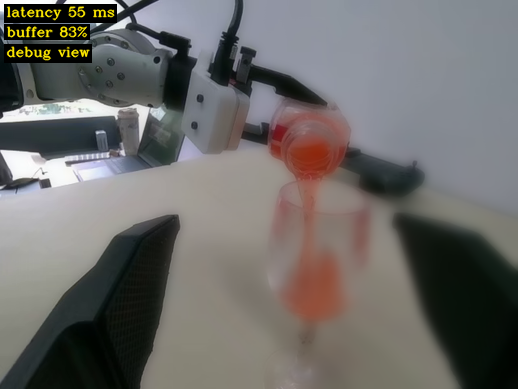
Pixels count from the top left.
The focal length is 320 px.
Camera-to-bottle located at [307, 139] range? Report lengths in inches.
8.9 inches
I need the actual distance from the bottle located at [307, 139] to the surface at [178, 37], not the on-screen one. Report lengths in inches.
5.3 inches
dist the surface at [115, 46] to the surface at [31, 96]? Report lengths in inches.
3.0 inches
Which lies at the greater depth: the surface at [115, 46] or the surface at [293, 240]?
the surface at [115, 46]
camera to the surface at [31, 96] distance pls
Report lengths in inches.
9.6 inches
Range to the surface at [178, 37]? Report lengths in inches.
10.0 inches
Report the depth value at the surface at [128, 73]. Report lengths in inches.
9.9 inches
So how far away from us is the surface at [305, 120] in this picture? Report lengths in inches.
9.1 inches
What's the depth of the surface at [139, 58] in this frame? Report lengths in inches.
9.8 inches
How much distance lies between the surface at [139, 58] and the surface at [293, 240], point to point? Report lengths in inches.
7.3 inches
